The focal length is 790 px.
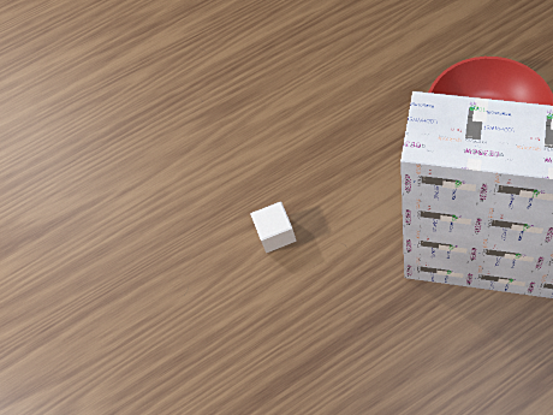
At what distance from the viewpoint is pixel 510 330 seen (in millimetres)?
672

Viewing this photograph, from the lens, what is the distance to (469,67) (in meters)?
0.772

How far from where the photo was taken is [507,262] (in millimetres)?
632

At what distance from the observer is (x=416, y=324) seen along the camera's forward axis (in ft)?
2.256

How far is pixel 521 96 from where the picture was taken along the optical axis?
765 millimetres

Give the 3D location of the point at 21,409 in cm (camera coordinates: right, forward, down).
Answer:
(-21.9, 71.0, 17.4)

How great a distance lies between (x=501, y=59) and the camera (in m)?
0.763

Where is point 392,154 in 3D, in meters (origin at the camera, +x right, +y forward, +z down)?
(0.114, 0.770, -0.052)

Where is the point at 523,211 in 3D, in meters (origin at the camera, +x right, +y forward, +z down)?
(0.176, 0.550, 0.003)

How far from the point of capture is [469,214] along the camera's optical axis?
57.3 centimetres

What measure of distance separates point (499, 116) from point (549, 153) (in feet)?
0.144

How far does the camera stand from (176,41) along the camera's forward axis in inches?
34.55

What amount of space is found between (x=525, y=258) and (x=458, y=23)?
0.322 m

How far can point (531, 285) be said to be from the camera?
66.3cm
